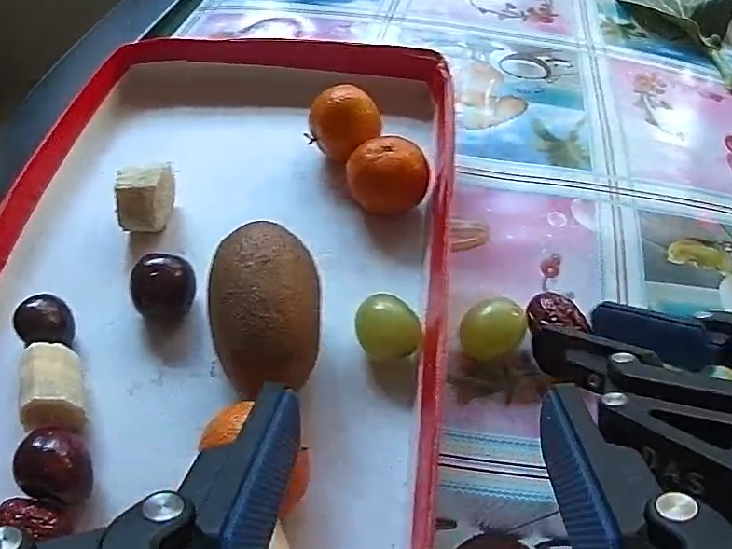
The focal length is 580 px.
- the tray vs the kiwi nearer camera: the kiwi
- the grape width: 2.3 cm
- range the tray at (x=128, y=64) to the grape at (x=388, y=327): 23.6 cm
